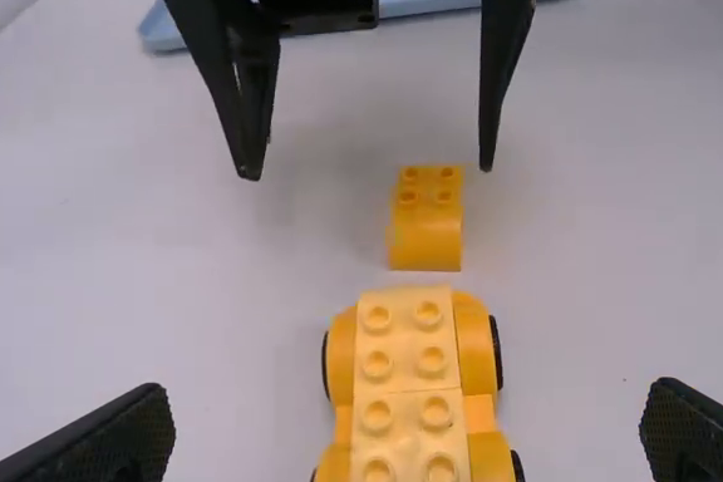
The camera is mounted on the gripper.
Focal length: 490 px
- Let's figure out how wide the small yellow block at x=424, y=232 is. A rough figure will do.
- 3 centimeters
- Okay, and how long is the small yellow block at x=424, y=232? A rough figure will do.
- 5 centimeters
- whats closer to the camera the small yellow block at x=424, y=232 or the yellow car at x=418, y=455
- the yellow car
